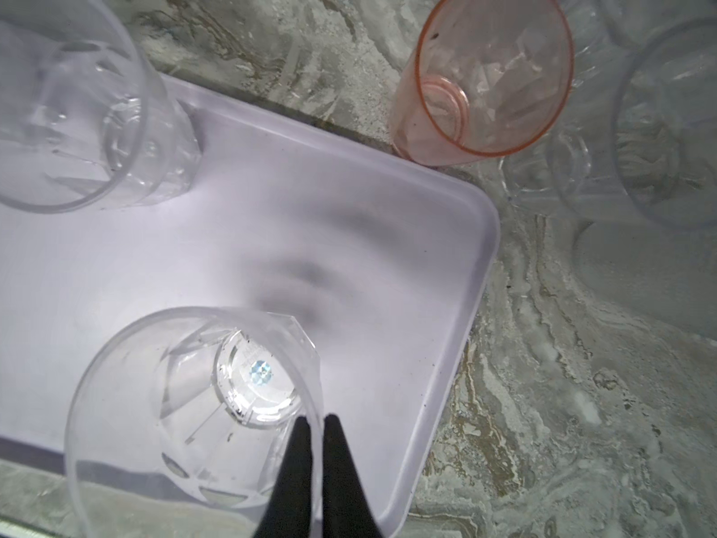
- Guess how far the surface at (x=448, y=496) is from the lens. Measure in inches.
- 10.2 in.
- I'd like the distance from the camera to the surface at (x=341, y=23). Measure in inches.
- 8.0 in.
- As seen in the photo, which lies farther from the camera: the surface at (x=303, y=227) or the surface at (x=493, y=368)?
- The surface at (x=493, y=368).
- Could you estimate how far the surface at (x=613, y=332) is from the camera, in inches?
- 10.6 in.
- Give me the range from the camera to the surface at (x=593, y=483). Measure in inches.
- 11.1 in.
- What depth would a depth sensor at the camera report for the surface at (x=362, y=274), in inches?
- 8.7 in.
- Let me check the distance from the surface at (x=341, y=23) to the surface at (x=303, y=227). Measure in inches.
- 5.2 in.
